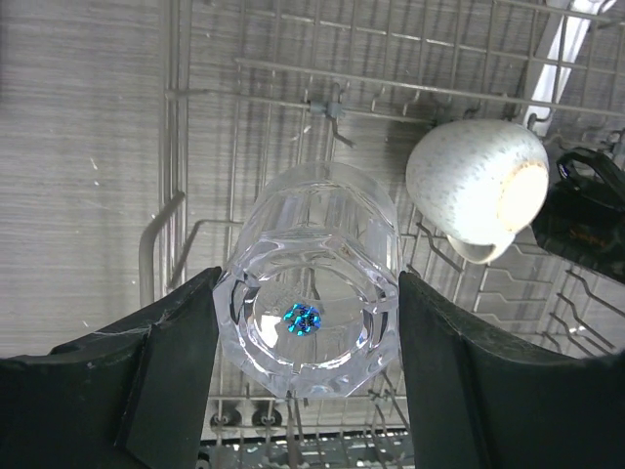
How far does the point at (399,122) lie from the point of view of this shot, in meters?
In camera coordinates, the point at (399,122) has a depth of 0.366 meters.
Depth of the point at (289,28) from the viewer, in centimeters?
The distance between the lens and the point at (289,28) is 32.2 centimeters.
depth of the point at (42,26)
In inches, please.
The z-distance from the camera to the point at (42,26) is 11.6 inches.
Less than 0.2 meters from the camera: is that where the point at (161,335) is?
Yes
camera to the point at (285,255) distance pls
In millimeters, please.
The distance from the camera to the point at (285,255) is 124 millimeters.
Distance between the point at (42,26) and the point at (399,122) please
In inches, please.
The actual distance between the point at (42,26) and the point at (399,122) is close to 12.1 inches.
